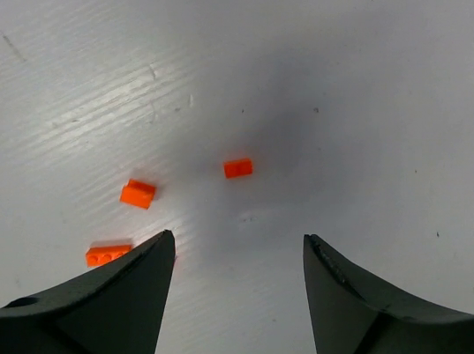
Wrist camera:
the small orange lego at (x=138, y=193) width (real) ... 1.6 cm
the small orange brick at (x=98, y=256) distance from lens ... 20.2 cm
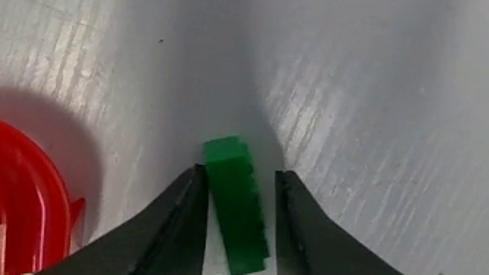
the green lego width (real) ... 1.1 cm
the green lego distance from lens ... 14.3 cm
